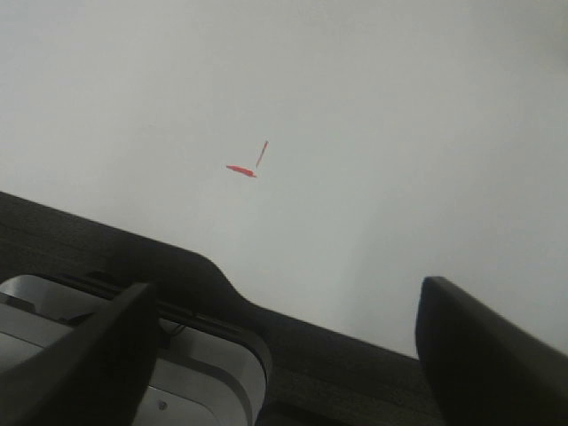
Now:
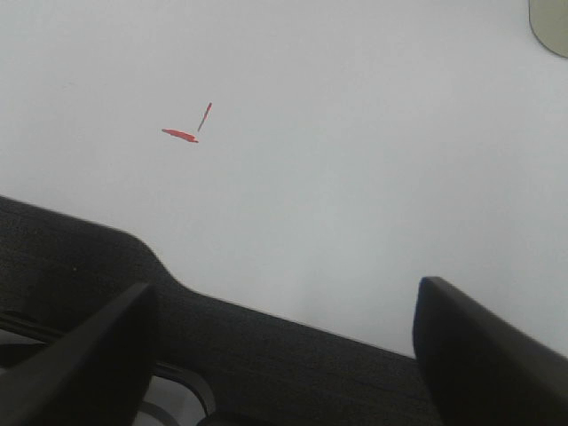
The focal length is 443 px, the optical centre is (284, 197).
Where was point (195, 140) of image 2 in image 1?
[254, 175]
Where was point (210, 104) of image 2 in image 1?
[267, 142]
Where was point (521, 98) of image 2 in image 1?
[558, 132]
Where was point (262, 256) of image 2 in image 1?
[311, 277]
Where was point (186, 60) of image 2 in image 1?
[245, 102]
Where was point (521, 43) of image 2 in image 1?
[563, 76]
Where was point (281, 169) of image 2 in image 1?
[328, 201]
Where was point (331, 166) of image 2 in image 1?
[372, 198]
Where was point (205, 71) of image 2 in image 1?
[262, 111]
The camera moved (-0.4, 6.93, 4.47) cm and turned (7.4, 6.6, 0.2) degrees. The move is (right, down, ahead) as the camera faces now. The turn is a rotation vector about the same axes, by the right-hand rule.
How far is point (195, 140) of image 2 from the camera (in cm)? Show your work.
In image 1: (254, 175)
Lens distortion: small
With the camera's turn undone = (254, 175) rotated by (-7.4, -6.6, -0.2) degrees = (202, 233)
Parallax in y = 233 - 140 = 93 px
Pixels from centre = 233 - 197 = 36 px
Depth = (focal length * move down - pixels from centre * move ahead) / parallax = (443 * 6.93 - 36 * 4.47) / 93 = (3069.99 - 160.92) / 93 = 2909.07 / 93 = 31.3 cm
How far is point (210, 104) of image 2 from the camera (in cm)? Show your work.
In image 1: (267, 142)
Lens distortion: small
With the camera's turn undone = (267, 142) rotated by (-7.4, -6.6, -0.2) degrees = (216, 199)
Parallax in y = 199 - 104 = 95 px
Pixels from centre = 199 - 197 = 2 px
Depth = (focal length * move down - pixels from centre * move ahead) / parallax = (443 * 6.93 - 2 * 4.47) / 95 = (3069.99 - 8.94) / 95 = 3061.05 / 95 = 32.2 cm
